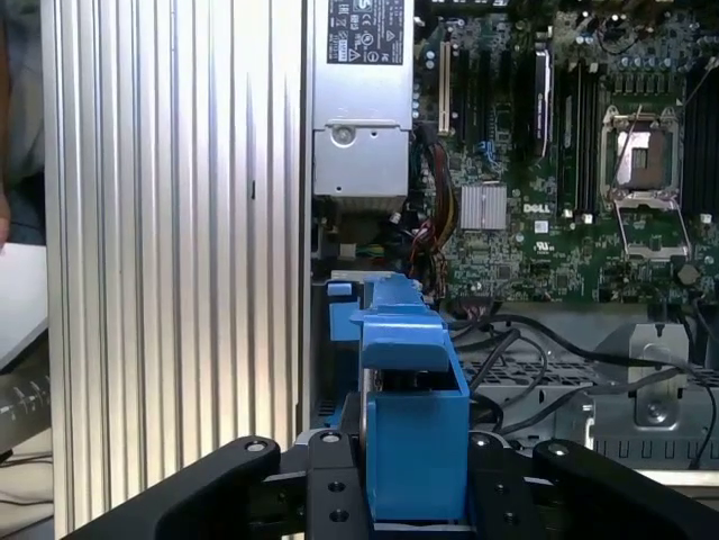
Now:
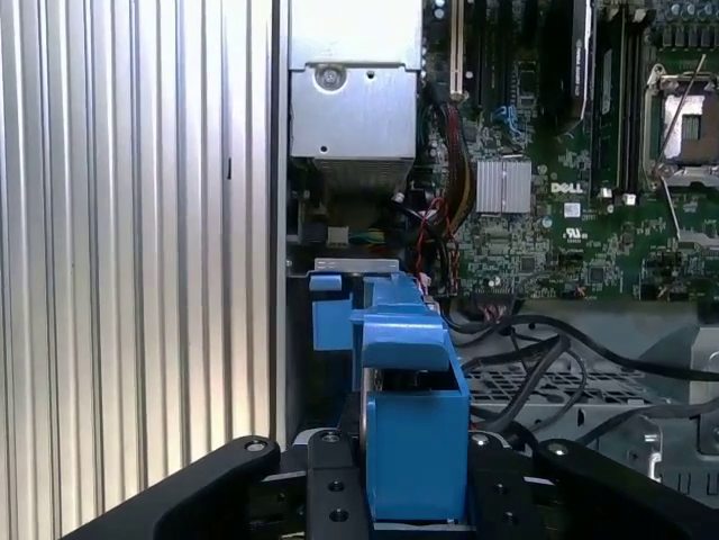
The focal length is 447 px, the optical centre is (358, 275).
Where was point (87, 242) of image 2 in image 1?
[133, 252]
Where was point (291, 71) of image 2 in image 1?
[314, 130]
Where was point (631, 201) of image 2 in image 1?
[589, 220]
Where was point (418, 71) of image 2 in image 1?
[410, 130]
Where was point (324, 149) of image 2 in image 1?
[339, 188]
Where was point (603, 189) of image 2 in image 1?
[566, 210]
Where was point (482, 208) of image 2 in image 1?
[466, 225]
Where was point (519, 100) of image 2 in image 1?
[497, 135]
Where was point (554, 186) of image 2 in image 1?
[526, 206]
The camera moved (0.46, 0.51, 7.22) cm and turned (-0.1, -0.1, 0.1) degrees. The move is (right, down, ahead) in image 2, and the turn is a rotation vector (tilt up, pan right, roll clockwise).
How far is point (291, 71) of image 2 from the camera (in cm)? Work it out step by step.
Same point in image 1: (314, 130)
Lens distortion: small
With the camera's turn undone = (314, 130) rotated by (0.1, 0.1, -0.1) degrees = (315, 129)
Parallax in y = 129 - 71 = 58 px
Pixels from centre = 129 - 275 = -146 px
Depth = (focal length * move down - pixels from centre * move ahead) / parallax = (447 * 0.51 - (-146) * 7.22) / 58 = (227.97 - (-1054.12)) / 58 = 1282.09 / 58 = 22.1 cm
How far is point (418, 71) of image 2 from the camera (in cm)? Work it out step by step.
Same point in image 1: (410, 130)
Lens distortion: small
With the camera's turn undone = (410, 130) rotated by (0.1, 0.1, -0.1) degrees = (411, 129)
Parallax in y = 129 - 71 = 58 px
Pixels from centre = 129 - 275 = -146 px
Depth = (focal length * move down - pixels from centre * move ahead) / parallax = (447 * 0.51 - (-146) * 7.22) / 58 = (227.97 - (-1054.12)) / 58 = 1282.09 / 58 = 22.1 cm
